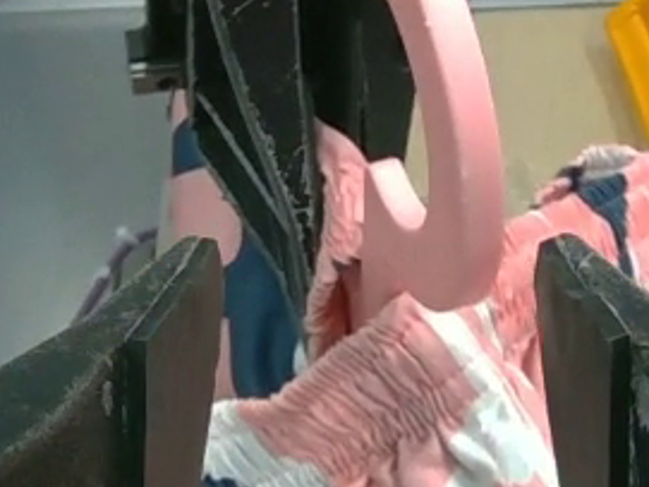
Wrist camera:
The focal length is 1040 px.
Let me check the distance from the spot at pixel (61, 409) to the spot at pixel (592, 291).
A: 3.4 cm
B: 5.9 cm
C: 2.0 cm
-> B
Please report the distance between the lens and the spot at pixel (310, 418).
A: 12.2 cm
B: 21.2 cm
-> B
Find the distance between the spot at pixel (365, 341) and the spot at pixel (176, 392).
A: 6.2 cm
B: 4.3 cm
C: 9.0 cm
D: 12.9 cm
-> C
Work out whether the spot at pixel (271, 157) or the spot at pixel (365, 341) is the more distant one.
A: the spot at pixel (365, 341)
B: the spot at pixel (271, 157)
-> B
Estimate, in the real 3D scene, the distance from the spot at pixel (271, 157) to the spot at pixel (310, 418).
A: 3.1 cm
B: 1.6 cm
C: 6.0 cm
-> C
Looking at this photo, would you say the spot at pixel (61, 409) is nearer to the camera than the spot at pixel (176, 392)?
A: No
B: Yes
-> B
Depth to the spot at pixel (365, 339), please.
A: 13.0 cm
B: 20.4 cm
C: 8.3 cm
-> B
